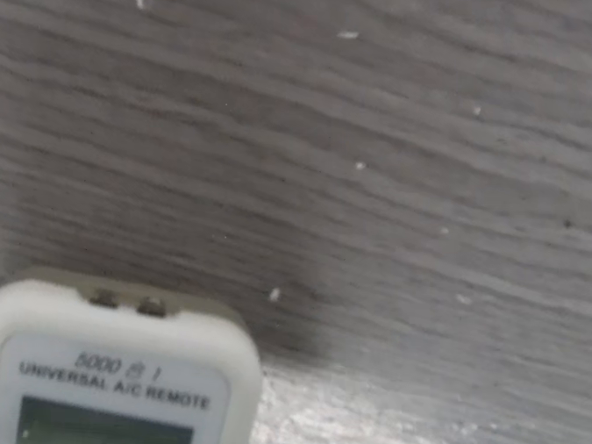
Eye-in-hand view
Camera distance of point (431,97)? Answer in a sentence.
It's about 12 centimeters away.
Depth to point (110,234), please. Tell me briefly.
About 11 centimeters.
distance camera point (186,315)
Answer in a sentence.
The camera is 10 centimeters from point (186,315).
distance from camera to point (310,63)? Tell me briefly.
Looks like 11 centimeters.
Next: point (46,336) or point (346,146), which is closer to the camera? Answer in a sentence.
Point (46,336) is closer to the camera.
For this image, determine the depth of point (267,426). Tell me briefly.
Depth: 13 centimeters.
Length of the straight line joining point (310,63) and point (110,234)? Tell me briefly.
Just about 5 centimeters.
